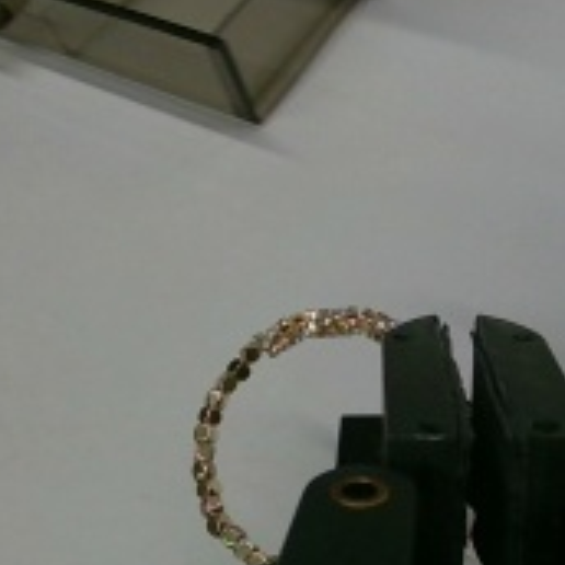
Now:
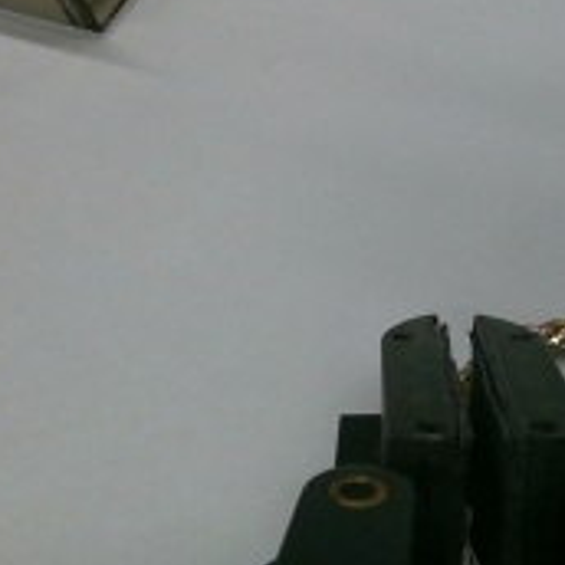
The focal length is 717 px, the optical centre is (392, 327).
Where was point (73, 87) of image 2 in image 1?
[236, 166]
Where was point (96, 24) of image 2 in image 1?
[256, 117]
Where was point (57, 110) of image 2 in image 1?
[222, 184]
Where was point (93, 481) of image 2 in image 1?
[232, 474]
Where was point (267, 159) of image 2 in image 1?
[381, 236]
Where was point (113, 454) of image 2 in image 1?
[248, 456]
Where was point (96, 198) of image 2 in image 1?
[248, 257]
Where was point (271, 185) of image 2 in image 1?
[382, 258]
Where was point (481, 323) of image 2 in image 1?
on the gripper
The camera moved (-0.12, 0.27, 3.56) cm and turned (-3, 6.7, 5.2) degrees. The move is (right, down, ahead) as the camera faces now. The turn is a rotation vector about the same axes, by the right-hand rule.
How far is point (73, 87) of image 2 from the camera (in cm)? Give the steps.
Match in image 1: (236, 166)
Lens distortion: small
Without the rotation = (236, 166) rotated by (3, -6.7, -5.2) degrees = (126, 139)
Parallax in x = 126 - 73 = 53 px
Pixels from centre = 126 - 392 = -266 px
Depth = (focal length × move right - pixels from centre × move ahead) / parallax = (717 × (-0.12) - (-266) × 3.56) / 53 = (-86.04 - (-946.96)) / 53 = 860.92 / 53 = 16.2 cm
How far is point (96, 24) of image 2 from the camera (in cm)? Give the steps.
Match in image 1: (256, 117)
Lens distortion: small
Without the rotation = (256, 117) rotated by (3, -6.7, -5.2) degrees = (142, 86)
Parallax in y = 86 - 24 = 62 px
Pixels from centre = 86 - 327 = -241 px
Depth = (focal length × move down - pixels from centre × move ahead) / parallax = (717 × 0.27 - (-241) × 3.56) / 62 = (193.59 - (-857.96)) / 62 = 1051.55 / 62 = 17.0 cm
